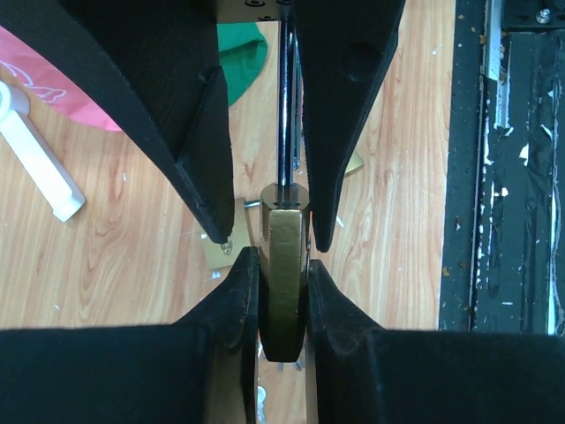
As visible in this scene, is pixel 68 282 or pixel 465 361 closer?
pixel 465 361

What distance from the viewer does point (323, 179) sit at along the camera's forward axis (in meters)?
0.104

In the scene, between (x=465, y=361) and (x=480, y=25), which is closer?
(x=465, y=361)

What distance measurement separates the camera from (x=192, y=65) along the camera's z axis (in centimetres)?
11.1

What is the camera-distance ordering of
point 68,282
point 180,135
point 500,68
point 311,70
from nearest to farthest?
point 311,70 < point 180,135 < point 500,68 < point 68,282

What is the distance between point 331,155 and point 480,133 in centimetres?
34.0

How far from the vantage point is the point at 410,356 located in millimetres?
32

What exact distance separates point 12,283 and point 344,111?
501mm

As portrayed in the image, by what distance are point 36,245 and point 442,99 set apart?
48.2 cm

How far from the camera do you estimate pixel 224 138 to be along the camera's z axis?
13.5 cm

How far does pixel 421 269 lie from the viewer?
0.362 meters

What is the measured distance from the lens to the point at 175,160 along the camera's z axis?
0.349ft

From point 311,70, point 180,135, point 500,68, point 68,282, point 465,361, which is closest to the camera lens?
point 465,361

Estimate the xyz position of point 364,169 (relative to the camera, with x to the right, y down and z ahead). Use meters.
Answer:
(0.084, -0.044, 0.390)

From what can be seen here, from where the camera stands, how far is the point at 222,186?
0.136 metres

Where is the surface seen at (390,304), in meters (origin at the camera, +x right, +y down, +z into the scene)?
(0.104, 0.089, 0.362)

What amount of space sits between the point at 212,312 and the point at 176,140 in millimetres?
48

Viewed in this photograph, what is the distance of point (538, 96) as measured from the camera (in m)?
0.367

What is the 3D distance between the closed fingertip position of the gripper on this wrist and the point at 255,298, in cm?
4.9

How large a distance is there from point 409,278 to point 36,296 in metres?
0.412

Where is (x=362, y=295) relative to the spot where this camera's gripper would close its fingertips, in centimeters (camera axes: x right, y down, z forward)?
(7.5, 6.1, 22.0)

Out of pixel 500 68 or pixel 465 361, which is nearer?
pixel 465 361

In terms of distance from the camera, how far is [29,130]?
45.5cm

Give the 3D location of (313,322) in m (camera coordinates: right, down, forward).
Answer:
(0.007, 0.025, 0.085)

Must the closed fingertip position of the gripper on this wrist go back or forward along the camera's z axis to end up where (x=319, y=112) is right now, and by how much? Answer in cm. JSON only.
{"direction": "back", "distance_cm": 6.2}

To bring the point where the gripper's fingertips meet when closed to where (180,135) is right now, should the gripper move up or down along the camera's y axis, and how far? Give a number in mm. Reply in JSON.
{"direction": "up", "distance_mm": 41}

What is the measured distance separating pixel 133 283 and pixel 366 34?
40.7 cm
